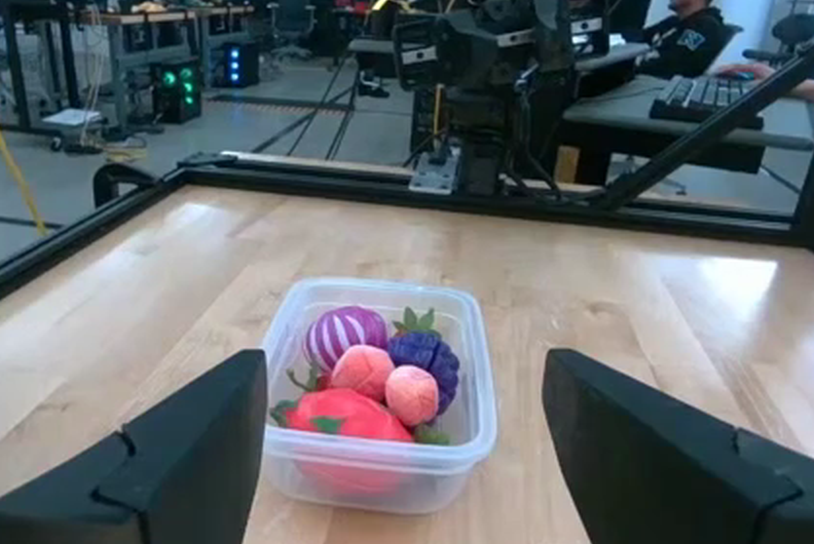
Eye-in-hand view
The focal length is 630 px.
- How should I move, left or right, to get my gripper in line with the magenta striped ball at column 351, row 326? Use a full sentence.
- Relative to my fingers, the magenta striped ball at column 351, row 326 is on my left.
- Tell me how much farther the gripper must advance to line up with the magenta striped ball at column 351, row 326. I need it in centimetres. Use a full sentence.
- Along the gripper's pointing direction, the magenta striped ball at column 351, row 326 lies ahead of the fingertips by 24.8 centimetres.
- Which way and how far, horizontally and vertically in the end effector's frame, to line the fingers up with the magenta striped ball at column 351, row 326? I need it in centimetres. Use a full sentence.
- It's 1.3 centimetres to the left and 10.4 centimetres down in the gripper's frame.
